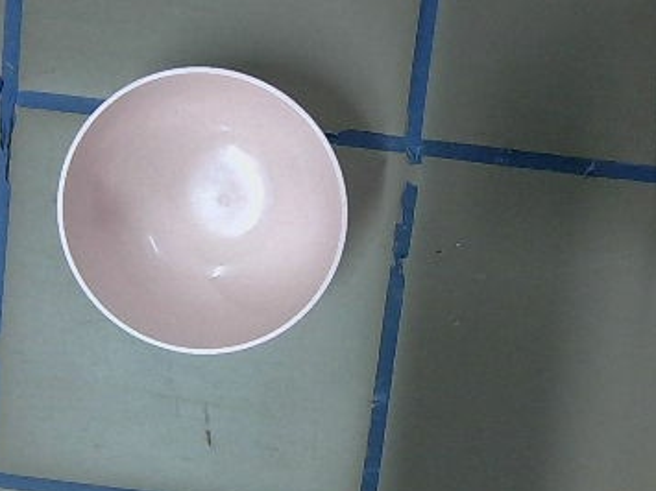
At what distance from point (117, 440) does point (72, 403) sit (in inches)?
1.39

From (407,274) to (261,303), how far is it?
9.2 cm

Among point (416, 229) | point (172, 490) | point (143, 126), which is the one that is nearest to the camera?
point (143, 126)

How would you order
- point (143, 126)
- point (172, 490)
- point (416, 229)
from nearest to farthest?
point (143, 126)
point (416, 229)
point (172, 490)

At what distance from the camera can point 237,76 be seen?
0.424m

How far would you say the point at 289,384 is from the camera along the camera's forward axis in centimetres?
52.3

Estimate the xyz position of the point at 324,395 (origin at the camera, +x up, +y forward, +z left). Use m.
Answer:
(-0.092, 0.523, 0.002)

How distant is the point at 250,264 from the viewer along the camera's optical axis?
1.638 feet

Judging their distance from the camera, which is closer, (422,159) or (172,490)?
(422,159)

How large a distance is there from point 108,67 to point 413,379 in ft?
0.846

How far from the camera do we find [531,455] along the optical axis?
52.5 cm

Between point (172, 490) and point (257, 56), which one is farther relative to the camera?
point (172, 490)

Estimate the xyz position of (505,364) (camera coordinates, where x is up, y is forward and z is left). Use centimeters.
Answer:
(-7.2, 51.6, -10.7)

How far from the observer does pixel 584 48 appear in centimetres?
48.2

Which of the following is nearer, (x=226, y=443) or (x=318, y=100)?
(x=318, y=100)

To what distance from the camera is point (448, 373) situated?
0.518 m

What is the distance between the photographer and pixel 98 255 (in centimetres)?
46.4

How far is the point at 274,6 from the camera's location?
19.10 inches

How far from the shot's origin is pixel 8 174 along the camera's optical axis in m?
0.507

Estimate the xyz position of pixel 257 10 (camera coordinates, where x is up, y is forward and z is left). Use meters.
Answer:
(0.135, 0.486, 0.040)

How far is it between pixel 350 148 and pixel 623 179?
0.160m

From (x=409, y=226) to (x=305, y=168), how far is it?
0.247 feet

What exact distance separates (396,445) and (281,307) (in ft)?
0.421
